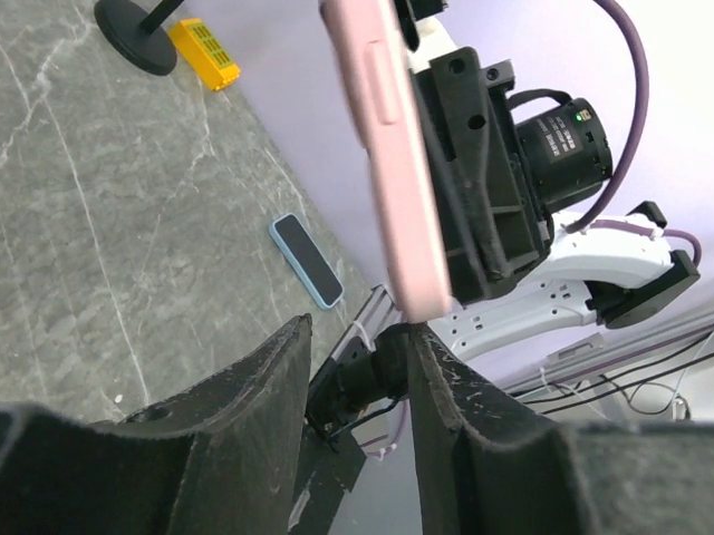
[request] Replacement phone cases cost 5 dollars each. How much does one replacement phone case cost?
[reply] One replacement phone case costs 5 dollars.
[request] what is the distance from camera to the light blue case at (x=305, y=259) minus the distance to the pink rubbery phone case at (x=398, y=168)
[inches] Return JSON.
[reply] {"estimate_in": 24.2}
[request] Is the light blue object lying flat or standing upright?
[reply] The light blue object is lying flat on the surface.
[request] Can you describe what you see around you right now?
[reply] I see a grey marbled worktop with a flat light blue object, a yellow object and a round black base on it. A pink object is up close in front of another robot arm with white and black parts, and dark gripper fingers are at the bottom of my view. Behind everything is a pale wall, with cables on the right.
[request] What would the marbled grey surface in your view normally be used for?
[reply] It is normally used as a surface to put things on and work at.
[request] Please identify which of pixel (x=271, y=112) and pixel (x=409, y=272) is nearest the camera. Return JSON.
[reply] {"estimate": "pixel (x=409, y=272)"}
